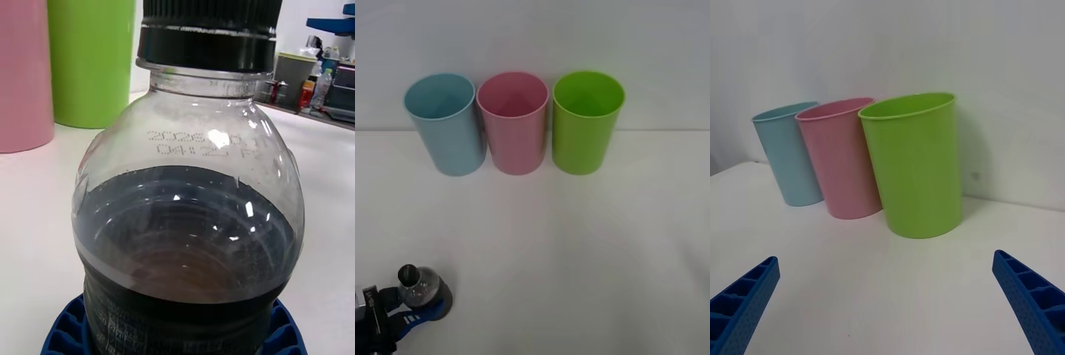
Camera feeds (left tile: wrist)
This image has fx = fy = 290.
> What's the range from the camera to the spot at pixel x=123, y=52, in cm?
49.0
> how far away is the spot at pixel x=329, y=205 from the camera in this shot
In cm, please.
38.6
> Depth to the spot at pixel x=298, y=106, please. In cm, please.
154.4
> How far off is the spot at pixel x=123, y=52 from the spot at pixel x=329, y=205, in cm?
39.3
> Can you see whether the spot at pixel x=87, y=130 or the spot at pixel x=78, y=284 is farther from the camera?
spot at pixel x=87, y=130
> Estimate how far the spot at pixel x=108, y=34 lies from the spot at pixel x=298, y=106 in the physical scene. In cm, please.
132.1
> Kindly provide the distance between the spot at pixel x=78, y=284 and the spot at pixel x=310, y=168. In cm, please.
42.0
